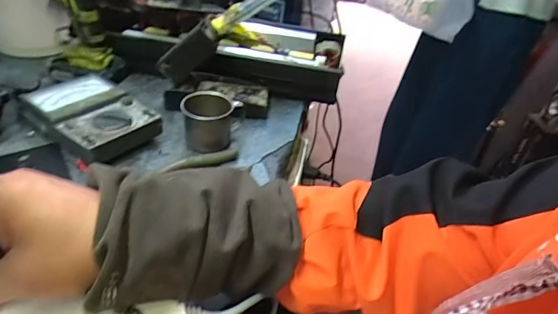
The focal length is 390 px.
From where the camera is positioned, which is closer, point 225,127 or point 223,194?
point 223,194

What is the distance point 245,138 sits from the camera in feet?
1.905

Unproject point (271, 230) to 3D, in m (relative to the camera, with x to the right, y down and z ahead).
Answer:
(-0.006, 0.055, 0.290)

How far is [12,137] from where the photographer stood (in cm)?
53.2

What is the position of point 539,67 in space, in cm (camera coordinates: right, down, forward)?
(98.3, -33.8, 151.0)

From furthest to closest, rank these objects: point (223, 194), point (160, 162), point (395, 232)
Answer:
point (160, 162) > point (395, 232) > point (223, 194)

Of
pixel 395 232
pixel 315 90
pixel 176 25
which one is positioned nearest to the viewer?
pixel 395 232

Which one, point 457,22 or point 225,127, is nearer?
point 225,127

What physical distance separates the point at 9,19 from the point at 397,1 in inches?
36.53

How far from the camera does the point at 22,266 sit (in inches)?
9.03

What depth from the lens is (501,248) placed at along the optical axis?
27.9cm

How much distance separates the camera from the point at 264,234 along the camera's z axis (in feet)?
0.944

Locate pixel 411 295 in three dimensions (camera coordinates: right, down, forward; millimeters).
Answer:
(105, 111, 314)

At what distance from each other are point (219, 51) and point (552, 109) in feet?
4.473

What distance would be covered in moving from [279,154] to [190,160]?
0.126 metres

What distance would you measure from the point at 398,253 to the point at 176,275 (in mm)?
176

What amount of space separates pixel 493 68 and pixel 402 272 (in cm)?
112.9

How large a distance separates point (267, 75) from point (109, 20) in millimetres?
382

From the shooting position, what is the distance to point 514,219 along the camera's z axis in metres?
0.280

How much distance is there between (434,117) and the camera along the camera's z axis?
1.295m

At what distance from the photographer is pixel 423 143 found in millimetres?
1363

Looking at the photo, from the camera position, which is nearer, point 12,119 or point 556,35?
point 12,119

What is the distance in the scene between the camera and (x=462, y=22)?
40.85 inches
